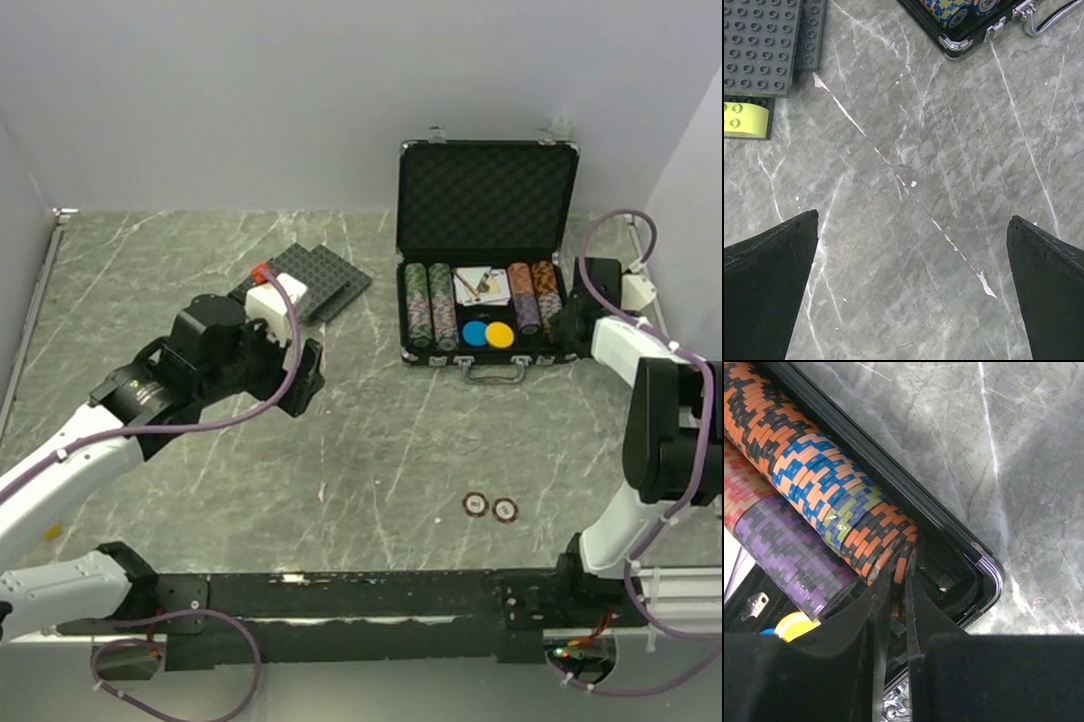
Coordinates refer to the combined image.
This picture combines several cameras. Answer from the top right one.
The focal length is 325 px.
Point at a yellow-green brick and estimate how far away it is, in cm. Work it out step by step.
Position in the image: (741, 120)
Opposite edges: (739, 137), (741, 103)
Size in the image = √((741 - 739)² + (137 - 103)²) = 34 px
Actual size ≈ 3.6 cm
Depth = focal length × actual size / size in the image = 325 × 3.6 / 34 = 34.4 cm
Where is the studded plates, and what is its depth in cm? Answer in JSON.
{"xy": [727, 45], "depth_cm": 32.4}
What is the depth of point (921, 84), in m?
0.382
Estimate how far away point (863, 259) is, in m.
0.346
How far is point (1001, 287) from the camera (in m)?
0.350
